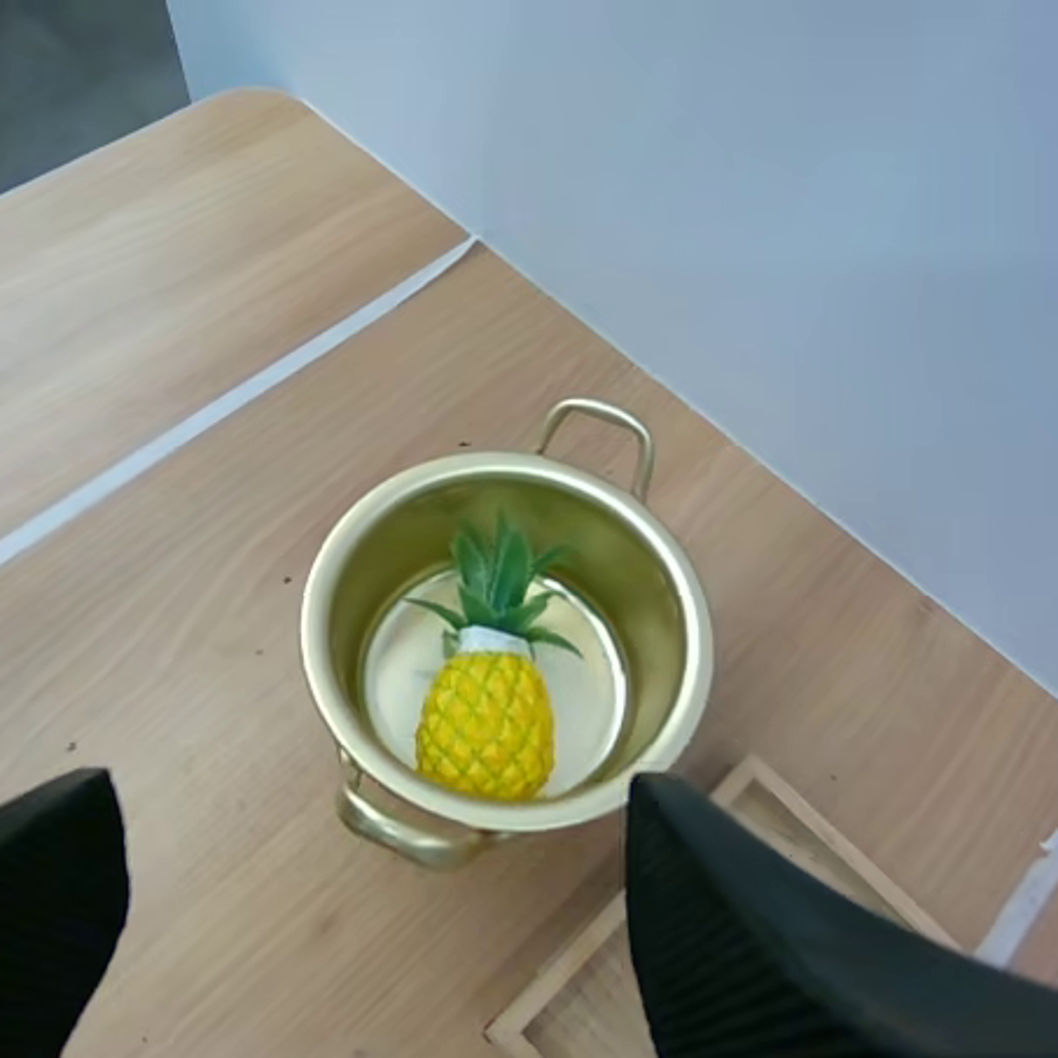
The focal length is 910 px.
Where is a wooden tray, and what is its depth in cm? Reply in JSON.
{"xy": [573, 1031], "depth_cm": 34.9}
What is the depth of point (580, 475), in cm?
39.8
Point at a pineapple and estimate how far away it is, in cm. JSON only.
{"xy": [484, 739], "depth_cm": 35.3}
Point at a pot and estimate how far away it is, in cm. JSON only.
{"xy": [629, 606], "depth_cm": 41.6}
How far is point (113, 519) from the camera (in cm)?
45.1
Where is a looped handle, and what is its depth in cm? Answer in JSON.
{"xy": [437, 851], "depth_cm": 29.9}
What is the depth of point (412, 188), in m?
0.585
